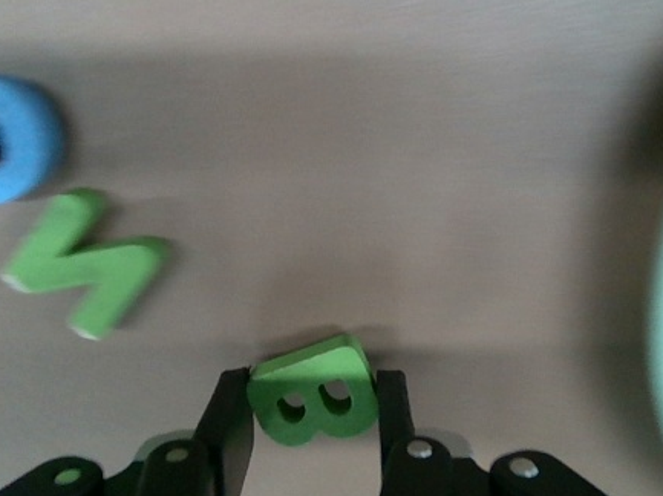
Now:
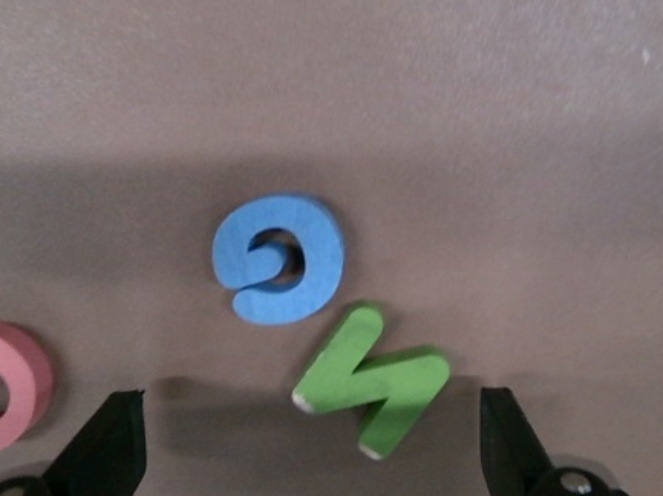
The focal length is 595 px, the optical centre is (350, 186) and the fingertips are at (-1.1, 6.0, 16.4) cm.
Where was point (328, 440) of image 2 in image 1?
[50, 319]
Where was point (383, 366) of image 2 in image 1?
[88, 253]
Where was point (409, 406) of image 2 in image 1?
[116, 292]
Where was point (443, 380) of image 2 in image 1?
[150, 270]
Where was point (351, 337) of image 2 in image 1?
[55, 223]
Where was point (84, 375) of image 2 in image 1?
out of view
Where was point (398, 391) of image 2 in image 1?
[105, 277]
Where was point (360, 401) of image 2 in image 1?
[69, 284]
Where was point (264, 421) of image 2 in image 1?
out of view
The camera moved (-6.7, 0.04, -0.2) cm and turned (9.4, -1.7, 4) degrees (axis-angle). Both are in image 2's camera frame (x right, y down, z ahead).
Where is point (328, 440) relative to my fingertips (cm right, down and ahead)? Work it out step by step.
Match in image 1: (50, 319)
Lens distortion: small
Without the rotation = (50, 319) rotated by (-9.4, 1.7, -4) degrees = (70, 445)
Shift in x = 70 - 328 = -258 px
Pixels from centre = 70 - 350 = -280 px
Depth = (focal length × move right - pixels from centre × move ahead) / shift = (595 × (-6.7) - (-280) × (-0.2)) / (-258) = (-3986.5 - 56) / (-258) = -4042.5 / (-258) = 15.7 cm
Right of the camera = (x - centre x) × depth / focal length = (328 - 350) × 15.7 / 595 = -0.6 cm
Down from the camera = (y - centre y) × depth / focal length = (440 - 186) × 15.7 / 595 = 6.7 cm
From the fingertips = (right, down, depth) - fingertips = (-0.6, 6.7, 15.7) - (-1.1, 6.0, 16.4) = (0.5, 0.7, -0.7) cm
Is that point where the fingertips would close? yes
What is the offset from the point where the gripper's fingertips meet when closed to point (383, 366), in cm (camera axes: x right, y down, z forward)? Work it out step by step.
Match in image 1: (88, 253)
Lens distortion: small
Without the rotation = (88, 253) rotated by (-9.4, 1.7, -4) degrees = (109, 371)
Shift in x = 109 - 383 = -274 px
Pixels from centre = 109 - 350 = -241 px
Depth = (focal length × move right - pixels from centre × move ahead) / shift = (595 × (-6.7) - (-241) × (-0.2)) / (-274) = (-3986.5 - 48.2) / (-274) = -4034.7 / (-274) = 14.7 cm
Right of the camera = (x - centre x) × depth / focal length = (383 - 350) × 14.7 / 595 = 0.8 cm
Down from the camera = (y - centre y) × depth / focal length = (366 - 186) × 14.7 / 595 = 4.4 cm
From the fingertips = (right, down, depth) - fingertips = (0.8, 4.4, 14.7) - (-1.1, 6.0, 16.4) = (1.9, -1.6, -1.7) cm
Is that point where the fingertips would close? maybe
